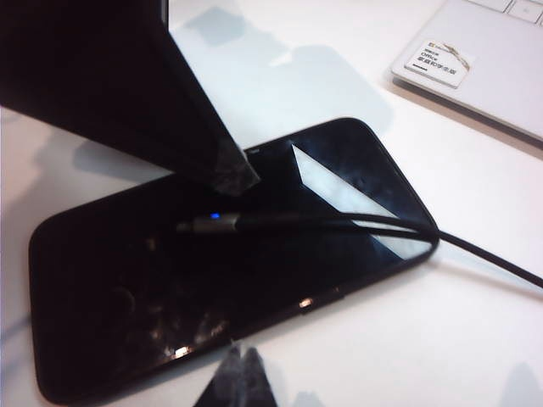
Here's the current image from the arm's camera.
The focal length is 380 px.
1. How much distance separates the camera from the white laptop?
Along the camera's viewing axis, the white laptop is 21.8 cm out.
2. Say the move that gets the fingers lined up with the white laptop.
The in-plane displacement between the gripper axis and the white laptop amounts to 11.8 cm to the right and 3.8 cm up.
